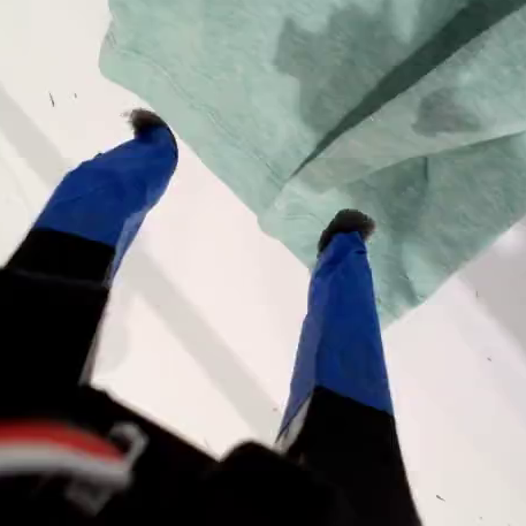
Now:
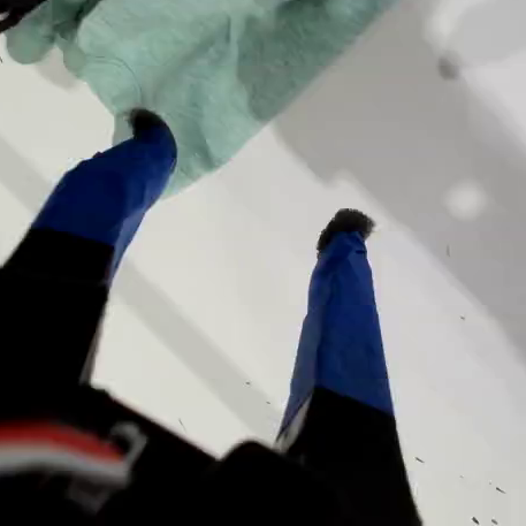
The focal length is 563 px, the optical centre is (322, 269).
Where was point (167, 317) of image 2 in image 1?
[201, 334]
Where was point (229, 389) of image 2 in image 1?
[254, 411]
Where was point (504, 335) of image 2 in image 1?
out of view
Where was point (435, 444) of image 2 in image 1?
[457, 482]
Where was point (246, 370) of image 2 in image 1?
[273, 392]
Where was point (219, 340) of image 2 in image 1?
[249, 361]
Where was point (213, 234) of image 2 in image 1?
[255, 257]
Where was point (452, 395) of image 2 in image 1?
[479, 432]
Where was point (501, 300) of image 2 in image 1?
out of view
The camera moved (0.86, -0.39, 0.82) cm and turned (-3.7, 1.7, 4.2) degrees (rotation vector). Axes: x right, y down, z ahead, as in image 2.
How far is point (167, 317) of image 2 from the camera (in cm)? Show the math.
In image 1: (201, 334)
Lens distortion: small
With the camera's turn undone = (201, 334) rotated by (3.7, -1.7, -4.2) degrees = (188, 307)
Parallax in x = 188 - 167 = 21 px
Pixels from centre = 188 - 322 = -134 px
Depth = (focal length * move right - pixels from centre * move ahead) / parallax = (563 * 0.86 - (-134) * 0.82) / 21 = (484.18 - (-109.88)) / 21 = 594.06 / 21 = 28.3 cm
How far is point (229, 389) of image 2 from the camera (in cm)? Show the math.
In image 1: (254, 411)
Lens distortion: small
With the camera's turn undone = (254, 411) rotated by (3.7, -1.7, -4.2) degrees = (247, 379)
Parallax in x = 247 - 229 = 18 px
Pixels from centre = 247 - 322 = -75 px
Depth = (focal length * move right - pixels from centre * move ahead) / parallax = (563 * 0.86 - (-75) * 0.82) / 18 = (484.18 - (-61.5)) / 18 = 545.68 / 18 = 30.3 cm
